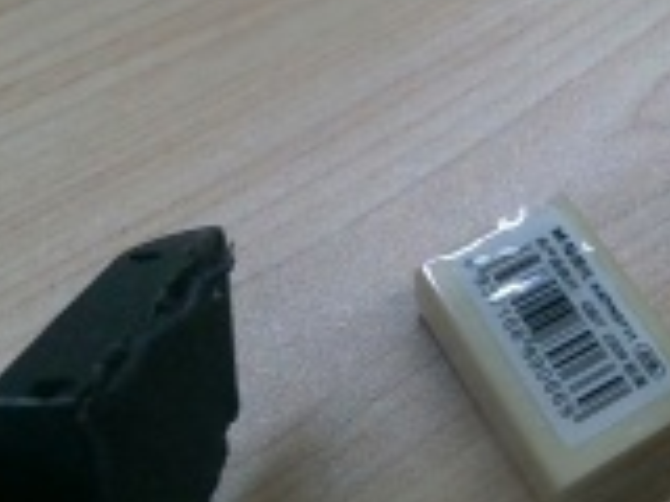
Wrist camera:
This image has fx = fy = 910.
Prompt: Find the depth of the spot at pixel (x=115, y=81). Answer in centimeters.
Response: 14.6 cm

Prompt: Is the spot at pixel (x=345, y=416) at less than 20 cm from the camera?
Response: yes

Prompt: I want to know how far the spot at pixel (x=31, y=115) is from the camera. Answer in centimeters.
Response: 14.4 cm

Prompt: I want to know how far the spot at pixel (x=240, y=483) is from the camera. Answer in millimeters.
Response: 114 mm

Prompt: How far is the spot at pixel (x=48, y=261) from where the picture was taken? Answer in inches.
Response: 5.2 in

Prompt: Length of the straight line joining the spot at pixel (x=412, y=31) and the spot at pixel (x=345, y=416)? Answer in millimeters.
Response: 65 mm

